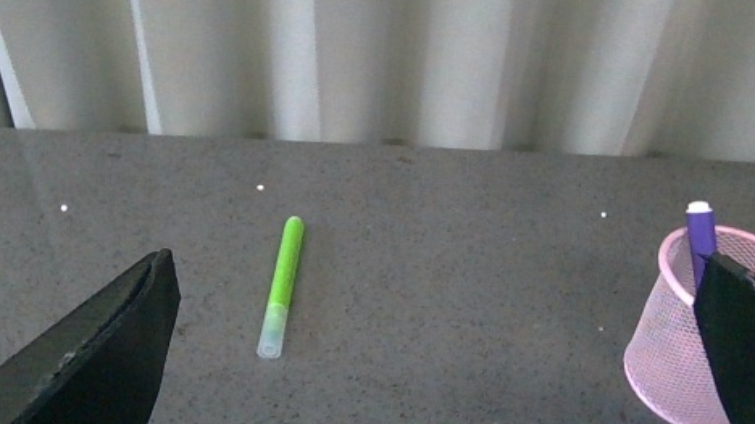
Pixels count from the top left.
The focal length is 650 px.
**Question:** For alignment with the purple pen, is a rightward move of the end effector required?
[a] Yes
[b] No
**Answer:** [a] Yes

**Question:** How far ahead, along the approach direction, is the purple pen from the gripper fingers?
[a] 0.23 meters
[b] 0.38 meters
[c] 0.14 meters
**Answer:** [a] 0.23 meters

